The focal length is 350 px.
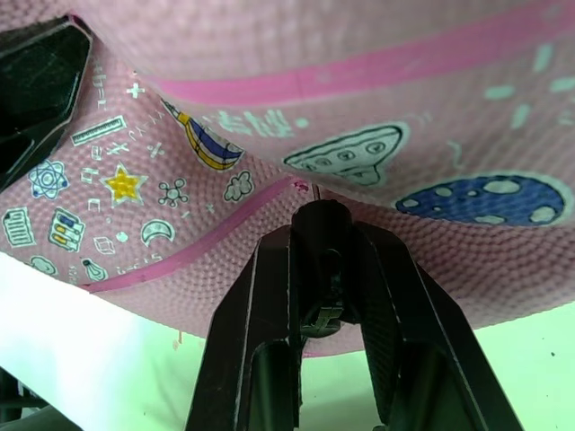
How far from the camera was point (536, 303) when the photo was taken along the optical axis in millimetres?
80

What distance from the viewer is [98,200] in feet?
0.281

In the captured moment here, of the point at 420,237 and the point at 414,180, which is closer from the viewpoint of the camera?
the point at 414,180

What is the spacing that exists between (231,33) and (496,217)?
0.061 metres

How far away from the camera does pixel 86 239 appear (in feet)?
0.291

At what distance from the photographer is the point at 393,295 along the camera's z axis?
6.6 centimetres

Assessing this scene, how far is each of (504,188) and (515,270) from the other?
0.096 ft

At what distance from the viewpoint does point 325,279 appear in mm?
82

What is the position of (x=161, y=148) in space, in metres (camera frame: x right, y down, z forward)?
(-0.031, -0.015, 0.083)

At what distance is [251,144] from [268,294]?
2.9 centimetres

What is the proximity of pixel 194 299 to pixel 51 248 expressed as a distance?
0.040 meters

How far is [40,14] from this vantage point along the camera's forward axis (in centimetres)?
7.5

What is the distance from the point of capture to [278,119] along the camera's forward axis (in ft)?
0.197

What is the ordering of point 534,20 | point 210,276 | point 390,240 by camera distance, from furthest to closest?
point 210,276 → point 390,240 → point 534,20

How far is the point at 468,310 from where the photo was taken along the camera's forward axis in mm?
88

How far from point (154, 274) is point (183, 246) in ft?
0.040

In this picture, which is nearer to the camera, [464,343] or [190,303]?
[464,343]

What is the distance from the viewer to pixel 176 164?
0.085m

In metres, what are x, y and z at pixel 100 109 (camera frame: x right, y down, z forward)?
(-0.045, -0.024, 0.082)

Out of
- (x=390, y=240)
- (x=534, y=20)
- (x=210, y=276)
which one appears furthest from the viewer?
(x=210, y=276)

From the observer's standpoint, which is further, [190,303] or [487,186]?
[190,303]

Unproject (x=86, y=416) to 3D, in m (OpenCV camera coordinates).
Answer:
(-0.186, 0.186, 0.315)

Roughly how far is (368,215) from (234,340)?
58mm
